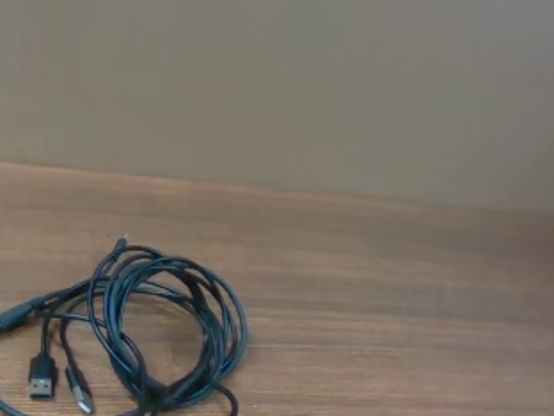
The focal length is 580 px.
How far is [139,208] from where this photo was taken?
1.768 feet

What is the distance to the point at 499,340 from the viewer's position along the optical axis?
0.490 metres

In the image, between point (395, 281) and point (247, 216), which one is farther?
point (247, 216)

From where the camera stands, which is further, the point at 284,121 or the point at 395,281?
the point at 284,121

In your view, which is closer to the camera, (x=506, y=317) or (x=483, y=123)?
(x=506, y=317)

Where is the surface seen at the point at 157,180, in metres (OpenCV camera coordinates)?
(-0.129, -0.030, 0.609)

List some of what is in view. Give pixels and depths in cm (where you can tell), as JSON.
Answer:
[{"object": "cables", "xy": [128, 338]}, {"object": "plain beige wall", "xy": [164, 43], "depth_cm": 56.3}]

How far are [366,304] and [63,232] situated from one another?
0.852ft

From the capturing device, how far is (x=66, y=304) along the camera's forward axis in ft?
1.254

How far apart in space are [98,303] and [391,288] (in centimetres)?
25.8

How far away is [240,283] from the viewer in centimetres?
46.6

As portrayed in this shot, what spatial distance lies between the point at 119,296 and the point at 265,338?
124mm

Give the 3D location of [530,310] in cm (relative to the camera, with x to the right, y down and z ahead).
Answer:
(21.7, 9.1, 55.0)

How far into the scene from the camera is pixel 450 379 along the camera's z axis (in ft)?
1.394

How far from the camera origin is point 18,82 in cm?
53.8

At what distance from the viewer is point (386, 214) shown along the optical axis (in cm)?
67.3

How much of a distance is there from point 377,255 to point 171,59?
276 millimetres

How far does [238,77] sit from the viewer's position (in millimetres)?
601
